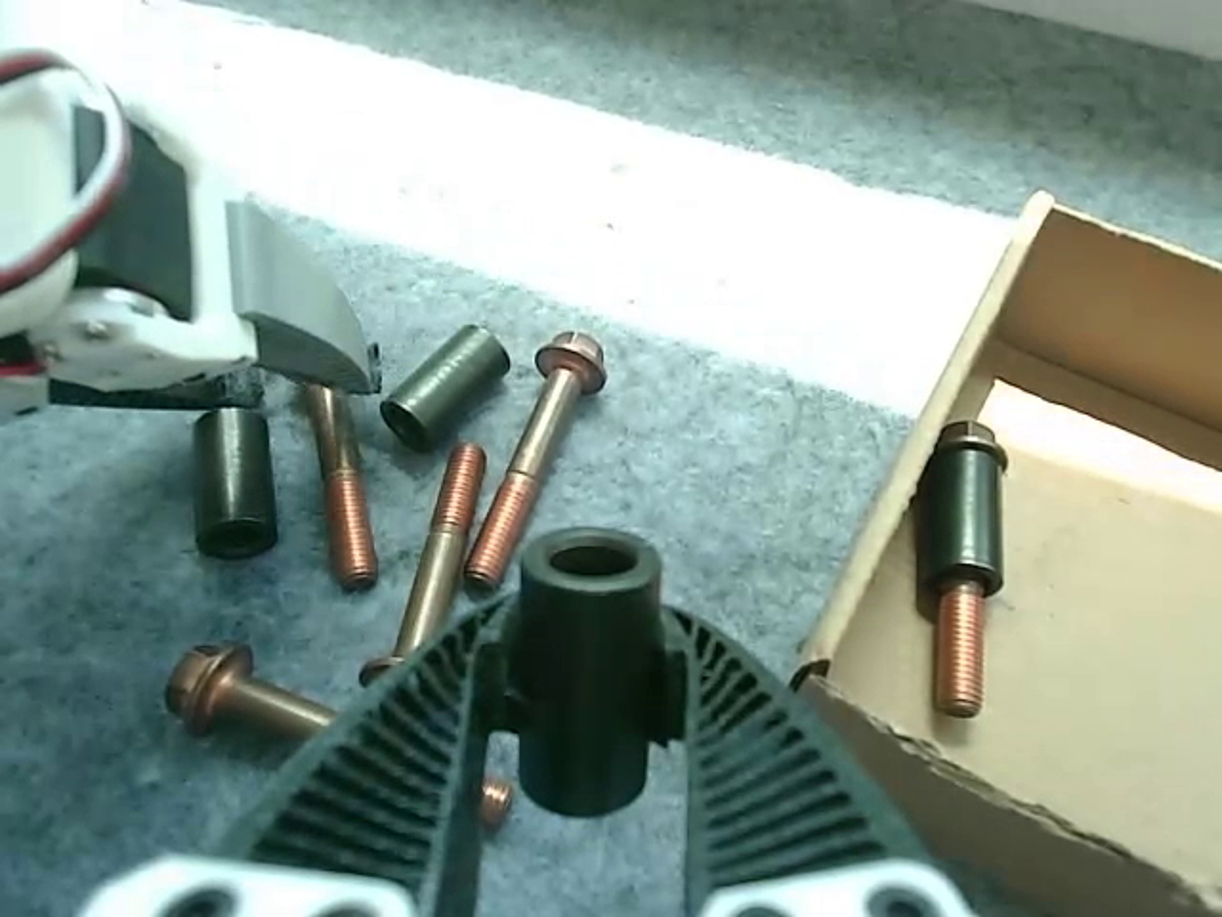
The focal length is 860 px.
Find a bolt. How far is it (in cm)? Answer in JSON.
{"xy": [569, 362], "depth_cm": 23.4}
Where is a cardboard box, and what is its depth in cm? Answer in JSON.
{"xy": [1079, 791], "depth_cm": 18.9}
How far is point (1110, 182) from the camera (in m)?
0.316
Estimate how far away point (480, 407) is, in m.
0.239
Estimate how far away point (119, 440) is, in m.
0.226
